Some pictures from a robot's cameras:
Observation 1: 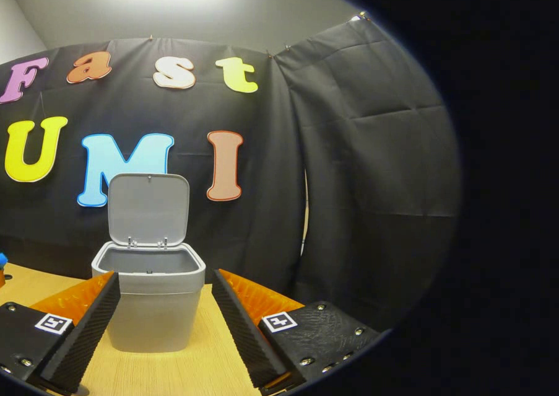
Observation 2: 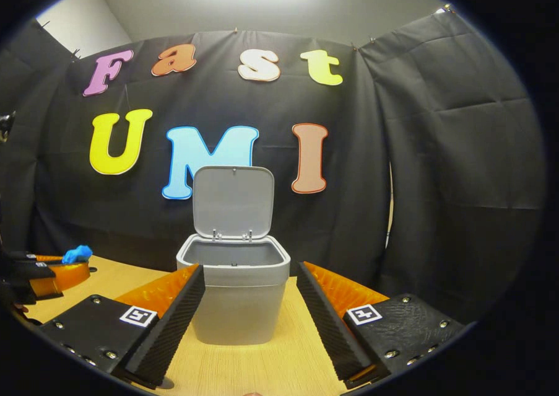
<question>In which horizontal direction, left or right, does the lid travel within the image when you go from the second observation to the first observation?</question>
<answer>left</answer>
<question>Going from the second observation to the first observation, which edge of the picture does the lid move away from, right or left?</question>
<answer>right</answer>
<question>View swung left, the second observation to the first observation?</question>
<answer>no</answer>
